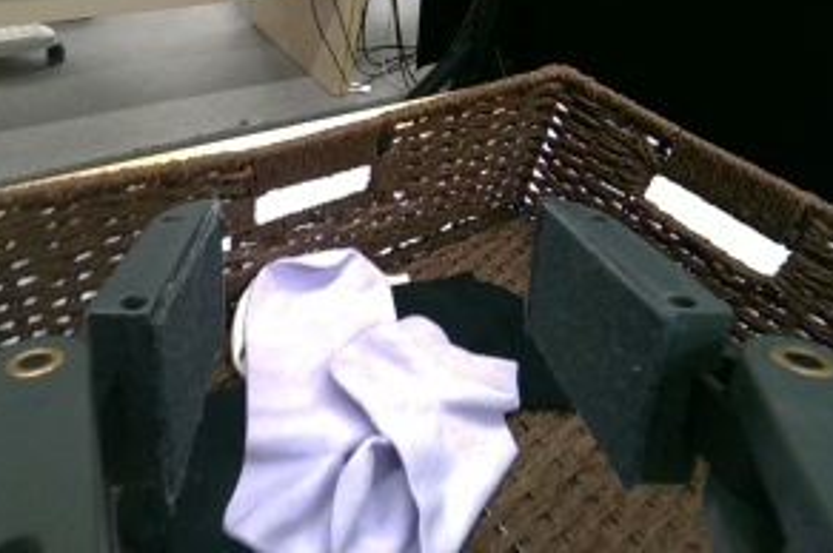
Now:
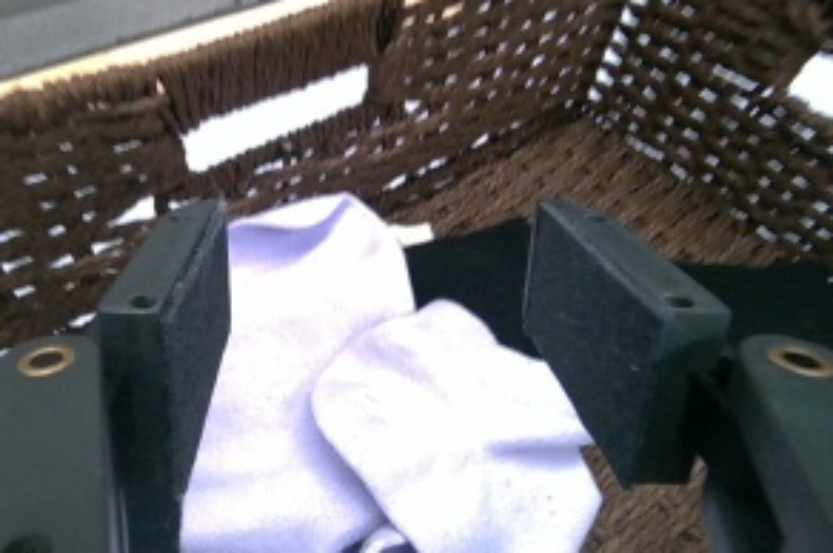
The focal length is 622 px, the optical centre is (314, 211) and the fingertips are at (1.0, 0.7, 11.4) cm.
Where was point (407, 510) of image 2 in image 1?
[390, 425]
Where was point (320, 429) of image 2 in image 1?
[336, 380]
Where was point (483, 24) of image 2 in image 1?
[446, 144]
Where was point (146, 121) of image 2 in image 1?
[238, 186]
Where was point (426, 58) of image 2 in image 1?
[408, 164]
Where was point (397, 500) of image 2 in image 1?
[384, 420]
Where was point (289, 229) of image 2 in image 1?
[315, 267]
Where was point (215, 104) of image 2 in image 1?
[277, 180]
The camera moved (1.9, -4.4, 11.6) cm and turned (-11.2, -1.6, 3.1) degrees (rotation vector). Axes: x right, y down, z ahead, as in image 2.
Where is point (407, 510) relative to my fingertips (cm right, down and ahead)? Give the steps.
Same point in image 1: (390, 425)
Lens distortion: small
Corrected for the turn = (390, 425) rotated by (11.2, 1.6, -3.1) degrees = (412, 292)
Shift in y = 292 - 510 = -218 px
Pixels from centre = 292 - 211 = 81 px
Depth = (focal length * move down - pixels from centre * move ahead) / shift = (622 * (-4.4) - 81 * 11.6) / (-218) = (-2736.8 - 939.6) / (-218) = -3676.4 / (-218) = 16.9 cm
Right of the camera = (x - centre x) * depth / focal length = (407 - 314) * 16.9 / 622 = 2.5 cm
Down from the camera = (y - centre y) * depth / focal length = (510 - 211) * 16.9 / 622 = 8.1 cm
Offset = (right, down, depth) - fingertips = (2.5, 8.1, 16.9) - (1.0, 0.7, 11.4) = (1.5, 7.4, 5.5) cm
Between the fingers? no
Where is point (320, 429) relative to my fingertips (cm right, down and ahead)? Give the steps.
Same point in image 1: (336, 380)
Lens distortion: small
Corrected for the turn = (336, 380) rotated by (11.2, 1.6, -3.1) degrees = (358, 253)
Shift in y = 253 - 429 = -176 px
Pixels from centre = 253 - 211 = 42 px
Depth = (focal length * move down - pixels from centre * move ahead) / shift = (622 * (-4.4) - 42 * 11.6) / (-176) = (-2736.8 - 487.2) / (-176) = -3224 / (-176) = 18.3 cm
Right of the camera = (x - centre x) * depth / focal length = (320 - 314) * 18.3 / 622 = 0.2 cm
Down from the camera = (y - centre y) * depth / focal length = (429 - 211) * 18.3 / 622 = 6.4 cm
Offset = (right, down, depth) - fingertips = (0.2, 6.4, 18.3) - (1.0, 0.7, 11.4) = (-0.8, 5.7, 6.9) cm
Between the fingers? no
